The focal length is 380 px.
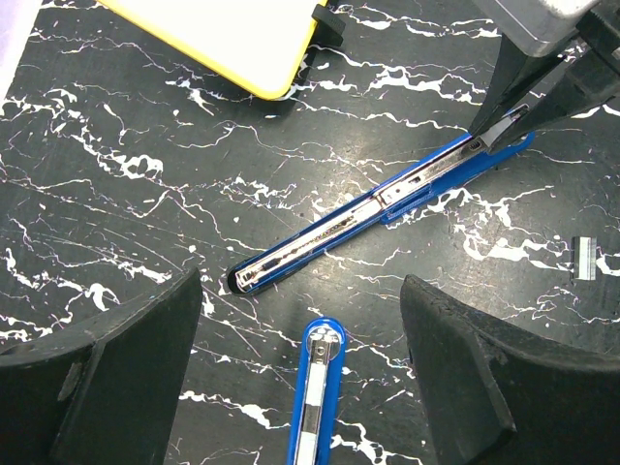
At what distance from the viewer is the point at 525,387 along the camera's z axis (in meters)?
0.06

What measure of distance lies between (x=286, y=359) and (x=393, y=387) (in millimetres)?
92

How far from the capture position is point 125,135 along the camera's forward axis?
375mm

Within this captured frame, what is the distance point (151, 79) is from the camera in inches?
14.98

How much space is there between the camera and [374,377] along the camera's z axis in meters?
0.31

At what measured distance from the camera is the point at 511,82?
8.76 inches

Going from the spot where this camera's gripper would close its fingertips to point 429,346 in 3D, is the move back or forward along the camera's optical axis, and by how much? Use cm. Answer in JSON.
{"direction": "back", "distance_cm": 3.7}

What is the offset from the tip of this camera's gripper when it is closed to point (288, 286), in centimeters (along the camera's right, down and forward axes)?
(-1.1, 2.6, 18.4)

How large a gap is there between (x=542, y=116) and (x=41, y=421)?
0.26 m

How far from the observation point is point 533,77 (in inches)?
9.22

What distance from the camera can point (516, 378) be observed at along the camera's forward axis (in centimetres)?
6.7

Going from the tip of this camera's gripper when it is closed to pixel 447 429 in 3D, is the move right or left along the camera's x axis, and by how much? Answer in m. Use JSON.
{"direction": "right", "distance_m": 0.040}

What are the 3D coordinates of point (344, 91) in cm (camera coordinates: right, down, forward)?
(3.9, -13.3, 35.2)

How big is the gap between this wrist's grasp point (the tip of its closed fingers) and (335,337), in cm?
18.0

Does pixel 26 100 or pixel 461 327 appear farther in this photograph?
pixel 26 100

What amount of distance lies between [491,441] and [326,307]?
0.826 ft

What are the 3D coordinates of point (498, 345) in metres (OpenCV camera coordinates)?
(0.041, 0.023, 0.079)

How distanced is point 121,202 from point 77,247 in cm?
6.1

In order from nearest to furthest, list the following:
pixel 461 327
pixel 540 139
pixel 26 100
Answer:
pixel 461 327
pixel 540 139
pixel 26 100

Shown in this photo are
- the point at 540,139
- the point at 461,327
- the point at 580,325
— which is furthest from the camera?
the point at 540,139

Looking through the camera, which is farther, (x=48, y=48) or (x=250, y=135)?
(x=48, y=48)

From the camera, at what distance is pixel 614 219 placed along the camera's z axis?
30.7cm

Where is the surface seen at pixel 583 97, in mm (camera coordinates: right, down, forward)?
(135, -66, 180)

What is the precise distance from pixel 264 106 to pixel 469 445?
33.2cm

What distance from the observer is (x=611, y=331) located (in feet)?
0.97

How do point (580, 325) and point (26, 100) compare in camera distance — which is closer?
point (580, 325)

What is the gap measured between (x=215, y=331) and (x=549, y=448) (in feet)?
0.99
